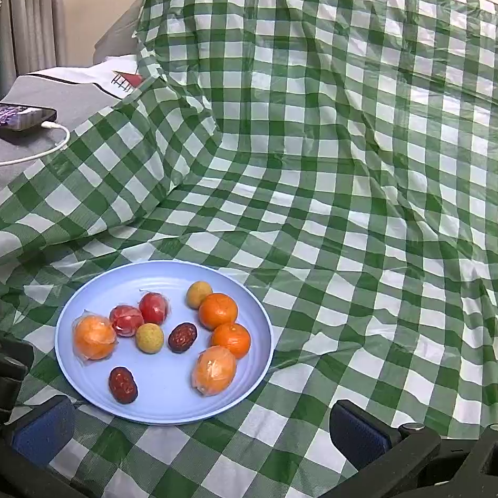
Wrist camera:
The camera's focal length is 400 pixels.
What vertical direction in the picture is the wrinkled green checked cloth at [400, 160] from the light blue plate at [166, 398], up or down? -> Up
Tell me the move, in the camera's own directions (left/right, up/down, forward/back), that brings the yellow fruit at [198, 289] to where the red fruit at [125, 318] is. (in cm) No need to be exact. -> 7 cm left, 3 cm down and 4 cm back
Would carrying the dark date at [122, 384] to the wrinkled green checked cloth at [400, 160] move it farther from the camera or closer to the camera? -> Farther
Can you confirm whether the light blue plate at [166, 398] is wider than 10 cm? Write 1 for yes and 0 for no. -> 1
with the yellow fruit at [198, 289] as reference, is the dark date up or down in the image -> Down
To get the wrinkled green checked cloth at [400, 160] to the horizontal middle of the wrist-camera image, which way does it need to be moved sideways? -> Left
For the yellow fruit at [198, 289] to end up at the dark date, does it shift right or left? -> Left
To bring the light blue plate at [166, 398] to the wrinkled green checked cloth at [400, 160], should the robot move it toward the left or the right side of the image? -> Right
